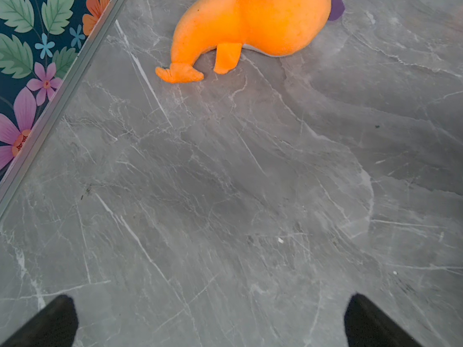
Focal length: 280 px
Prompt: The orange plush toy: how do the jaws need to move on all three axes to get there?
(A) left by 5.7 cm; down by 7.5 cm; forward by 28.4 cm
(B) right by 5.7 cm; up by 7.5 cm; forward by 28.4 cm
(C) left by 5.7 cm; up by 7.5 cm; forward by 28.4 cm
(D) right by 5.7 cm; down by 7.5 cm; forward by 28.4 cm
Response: B

